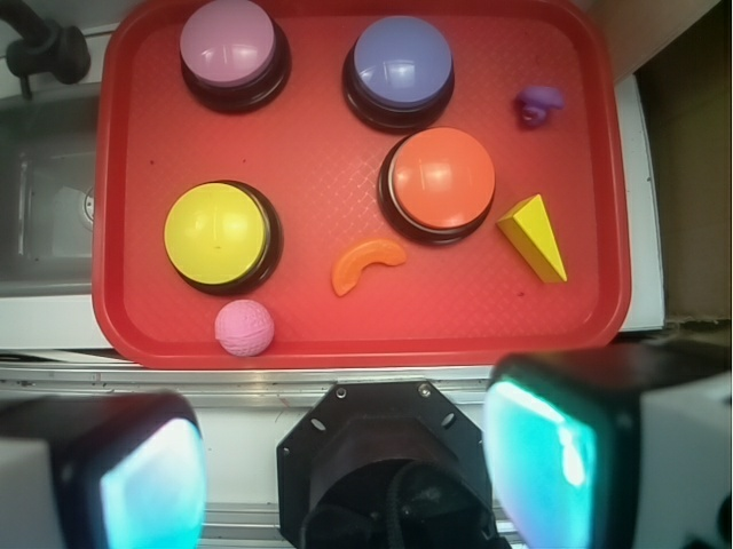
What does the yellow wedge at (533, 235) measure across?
29mm.
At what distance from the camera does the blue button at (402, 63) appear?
266mm.
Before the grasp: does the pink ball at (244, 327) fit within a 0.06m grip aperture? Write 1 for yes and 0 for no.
1
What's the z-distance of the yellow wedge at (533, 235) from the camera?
267mm.
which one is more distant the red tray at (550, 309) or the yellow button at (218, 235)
The red tray.
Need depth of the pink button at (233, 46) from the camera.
266mm.
